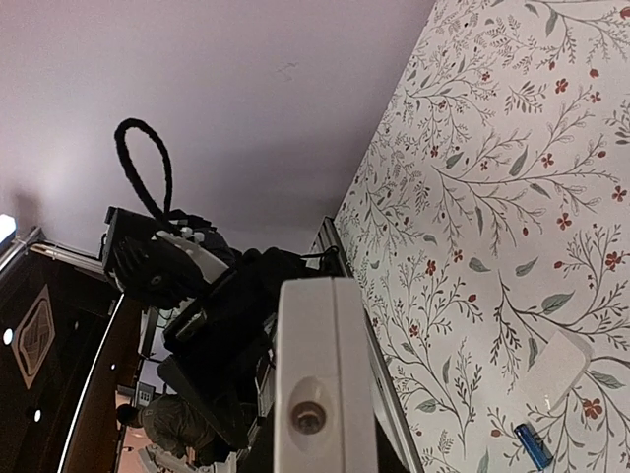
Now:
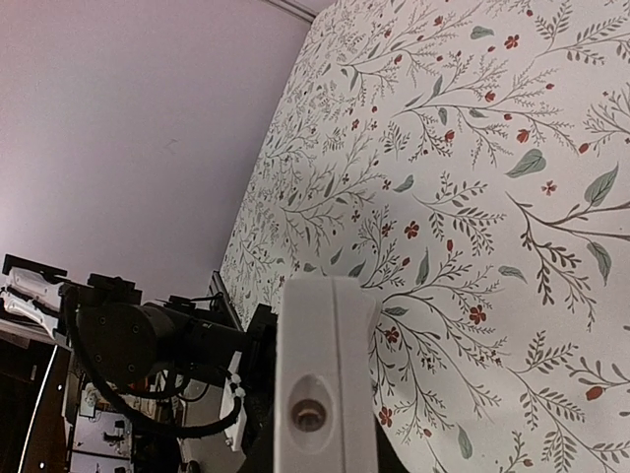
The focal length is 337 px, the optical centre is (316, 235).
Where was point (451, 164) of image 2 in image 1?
out of view
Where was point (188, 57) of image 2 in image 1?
out of view
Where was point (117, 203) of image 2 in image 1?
[218, 134]
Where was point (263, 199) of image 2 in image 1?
[403, 148]
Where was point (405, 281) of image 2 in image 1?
[629, 345]
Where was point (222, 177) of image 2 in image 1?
[347, 112]
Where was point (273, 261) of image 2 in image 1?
[418, 235]
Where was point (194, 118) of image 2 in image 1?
[316, 40]
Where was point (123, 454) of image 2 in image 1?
hidden
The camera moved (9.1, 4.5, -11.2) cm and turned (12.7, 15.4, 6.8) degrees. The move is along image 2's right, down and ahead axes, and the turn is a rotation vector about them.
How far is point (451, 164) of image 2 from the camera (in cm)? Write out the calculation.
Same point in image 1: out of view, so can't triangulate
Estimated depth ≈ 27.3 cm
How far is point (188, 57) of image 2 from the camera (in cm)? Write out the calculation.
Same point in image 1: out of view, so can't triangulate
Estimated depth ≈ 69.1 cm
